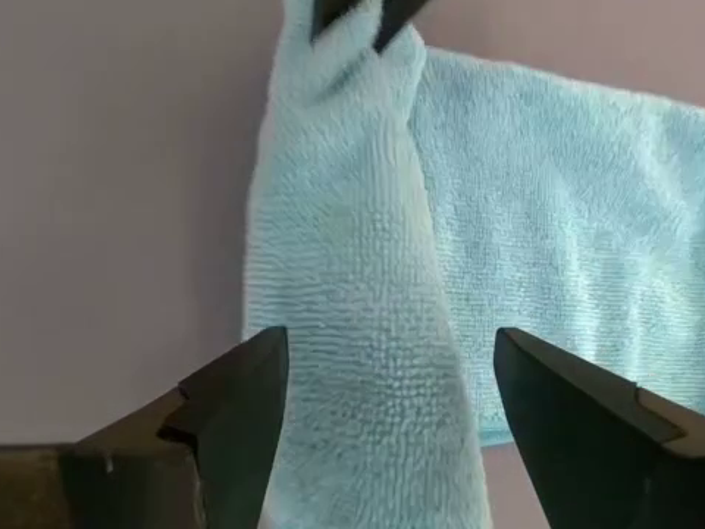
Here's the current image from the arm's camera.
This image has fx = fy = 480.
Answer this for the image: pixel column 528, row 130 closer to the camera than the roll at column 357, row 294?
no
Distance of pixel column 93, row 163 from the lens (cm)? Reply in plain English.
Pixel column 93, row 163 is at a depth of 15.2 cm.
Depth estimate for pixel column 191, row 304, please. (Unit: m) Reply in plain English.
Pixel column 191, row 304 appears at a camera distance of 0.156 m.
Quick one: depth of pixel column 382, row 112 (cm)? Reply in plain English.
The depth of pixel column 382, row 112 is 13.2 cm.
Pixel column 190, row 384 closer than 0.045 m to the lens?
no
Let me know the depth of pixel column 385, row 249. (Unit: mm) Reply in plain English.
Measured from the camera, pixel column 385, row 249 is 126 mm away.
